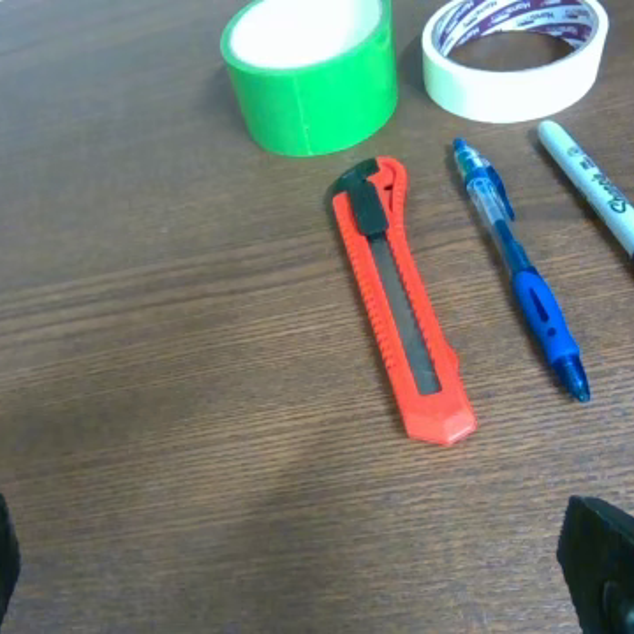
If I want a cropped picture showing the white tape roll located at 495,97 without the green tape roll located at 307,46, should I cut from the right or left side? left
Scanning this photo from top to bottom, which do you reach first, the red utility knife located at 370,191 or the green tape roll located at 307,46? the green tape roll
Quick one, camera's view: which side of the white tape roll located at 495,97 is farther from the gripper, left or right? right
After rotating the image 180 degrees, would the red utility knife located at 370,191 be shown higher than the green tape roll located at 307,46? yes
